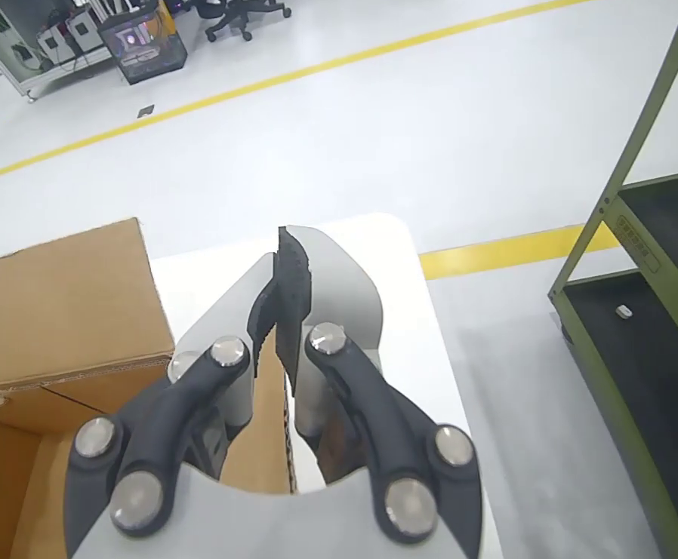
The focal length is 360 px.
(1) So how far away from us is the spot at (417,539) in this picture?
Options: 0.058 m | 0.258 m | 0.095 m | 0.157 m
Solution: 0.058 m
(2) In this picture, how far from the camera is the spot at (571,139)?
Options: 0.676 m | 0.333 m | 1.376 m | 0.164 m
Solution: 1.376 m
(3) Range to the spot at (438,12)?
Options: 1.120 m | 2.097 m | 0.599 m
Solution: 2.097 m
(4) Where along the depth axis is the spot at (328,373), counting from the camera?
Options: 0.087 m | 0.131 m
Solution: 0.087 m
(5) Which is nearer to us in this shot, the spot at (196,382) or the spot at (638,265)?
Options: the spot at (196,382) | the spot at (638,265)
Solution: the spot at (196,382)
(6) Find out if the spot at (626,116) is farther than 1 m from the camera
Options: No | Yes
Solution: Yes
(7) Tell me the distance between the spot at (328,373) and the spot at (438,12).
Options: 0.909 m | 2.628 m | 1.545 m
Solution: 2.628 m
